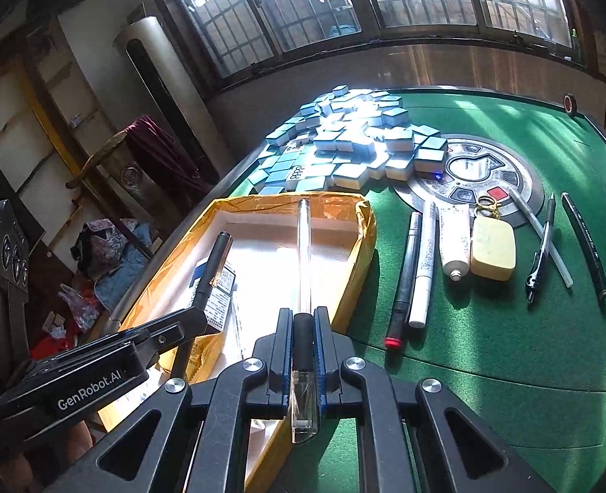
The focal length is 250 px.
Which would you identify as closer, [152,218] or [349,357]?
[349,357]

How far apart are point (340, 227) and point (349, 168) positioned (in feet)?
0.369

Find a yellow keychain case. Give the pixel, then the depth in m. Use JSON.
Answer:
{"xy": [493, 247], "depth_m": 0.176}

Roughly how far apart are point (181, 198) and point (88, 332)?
3.222 ft

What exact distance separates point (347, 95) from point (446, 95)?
0.266m

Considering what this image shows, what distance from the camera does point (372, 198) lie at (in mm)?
306

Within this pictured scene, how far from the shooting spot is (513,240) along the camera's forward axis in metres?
0.172

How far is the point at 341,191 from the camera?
339 millimetres

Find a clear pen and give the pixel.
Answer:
(304, 254)

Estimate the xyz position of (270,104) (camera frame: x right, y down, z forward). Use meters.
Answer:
(-0.219, -0.978, 1.528)

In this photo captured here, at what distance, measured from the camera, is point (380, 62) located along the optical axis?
1048 mm

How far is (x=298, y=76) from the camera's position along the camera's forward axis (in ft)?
4.314

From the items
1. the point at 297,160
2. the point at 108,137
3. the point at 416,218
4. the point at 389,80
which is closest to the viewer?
the point at 416,218

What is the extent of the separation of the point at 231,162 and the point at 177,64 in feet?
3.101

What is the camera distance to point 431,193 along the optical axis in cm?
27.4

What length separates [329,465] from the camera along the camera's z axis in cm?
12.9

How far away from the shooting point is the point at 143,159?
0.876 metres

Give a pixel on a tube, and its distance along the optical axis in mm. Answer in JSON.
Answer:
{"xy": [454, 237], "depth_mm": 207}

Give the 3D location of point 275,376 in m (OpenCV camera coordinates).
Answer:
(-0.009, 0.042, 0.073)

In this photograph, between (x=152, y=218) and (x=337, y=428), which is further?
(x=152, y=218)
